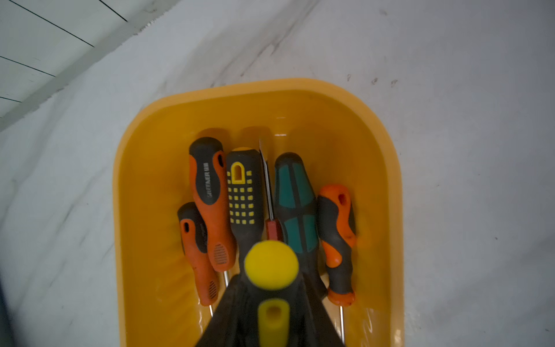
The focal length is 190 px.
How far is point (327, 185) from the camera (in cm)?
13.6
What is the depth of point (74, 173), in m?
0.23
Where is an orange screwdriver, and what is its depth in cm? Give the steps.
Location: (207, 163)
Edge pixels: (202, 137), (220, 271)
Apparent size = sqrt((220 - 202)^2 + (271 - 137)^2) = 135 px
Real size: about 10.0 cm
Distance from the camera = focal length * real size / apparent size = 190 * 10.0 / 135 = 14.1 cm
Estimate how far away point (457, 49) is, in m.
0.13
